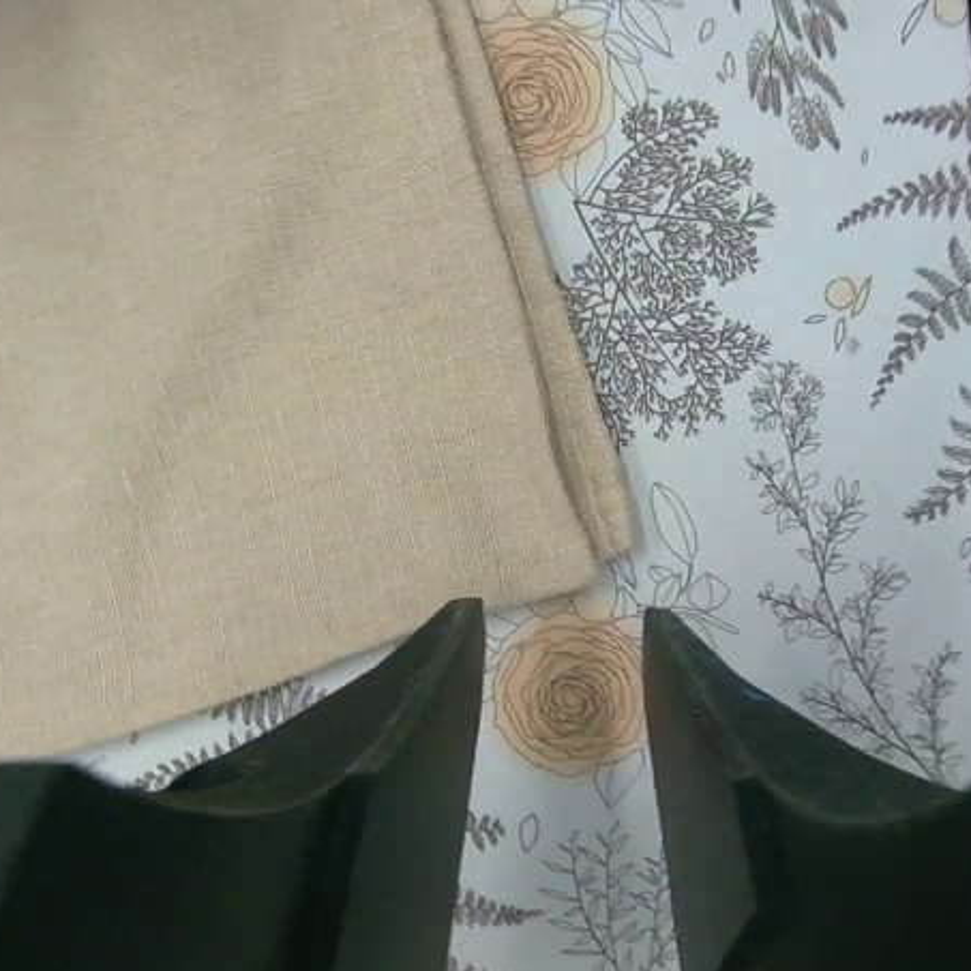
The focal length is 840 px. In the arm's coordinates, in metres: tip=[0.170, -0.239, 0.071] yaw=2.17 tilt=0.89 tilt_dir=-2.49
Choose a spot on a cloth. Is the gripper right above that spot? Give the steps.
Cloth: pixel (249, 401)
Where the gripper would land: (578, 597)
Error right in the image: about -0.080 m
Error up in the image: about 0.047 m
Image right, in the arm's axes = (cos(yaw), sin(yaw)) = (cos(2.17), sin(2.17)) = (-0.564, 0.826)
Image up, in the arm's axes = (-sin(yaw), cos(yaw)) = (-0.826, -0.564)
Move = error right * image right + error up * image up = -0.080 * (-0.564, 0.826) + 0.047 * (-0.826, -0.564) = (0.006, -0.093) m
New position = tip + move = (0.170, -0.239) + (0.006, -0.093) = (0.176, -0.332) m
Length of the move = sqrt(0.006^2 + (-0.093)^2) = 0.093 m
Lined up (within 0.02 m)? 0.093 >= 0.02, so no
